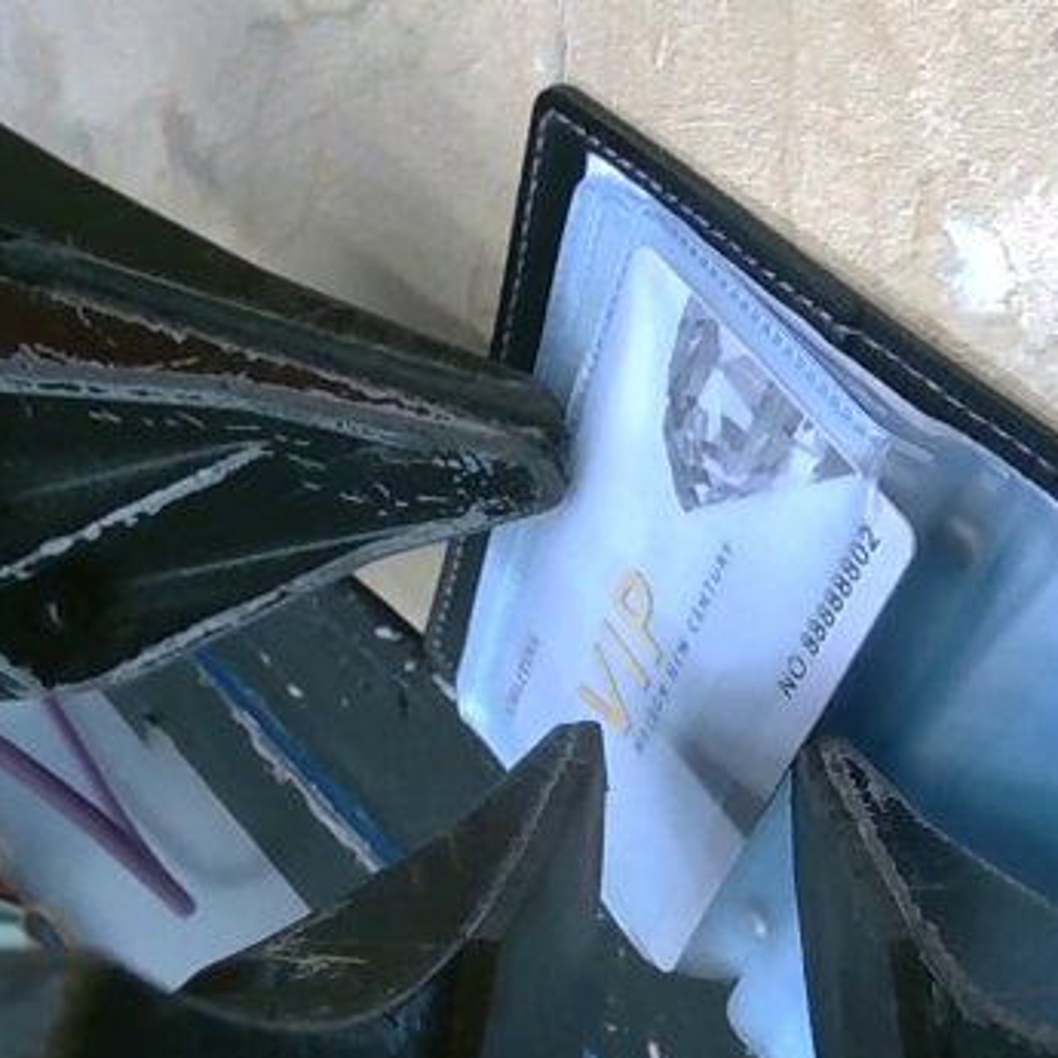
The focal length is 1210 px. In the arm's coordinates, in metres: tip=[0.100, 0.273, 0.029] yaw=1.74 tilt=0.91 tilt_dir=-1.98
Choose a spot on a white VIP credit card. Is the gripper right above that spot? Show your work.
White VIP credit card: pixel (688, 605)
Going straight down, the gripper lands at: (715, 740)
Gap right in the picture ≈ -0.005 m
Gap up in the picture ≈ 0.017 m
Picture right, in the arm's axes = (cos(yaw), sin(yaw)) = (cos(1.74), sin(1.74)) = (-0.168, 0.986)
Picture up, in the arm's axes = (-sin(yaw), cos(yaw)) = (-0.986, -0.168)
Move = gap right × picture right + gap up × picture up = -0.005 × (-0.168, 0.986) + 0.017 × (-0.986, -0.168) = (-0.016, -0.008) m
New position = tip + move = (0.100, 0.273) + (-0.016, -0.008) = (0.084, 0.265) m
Length of the move = √((-0.016)² + (-0.008)²) = 0.018 m
Lined up (within 0.02 m)? 0.018 < 0.02, so yes
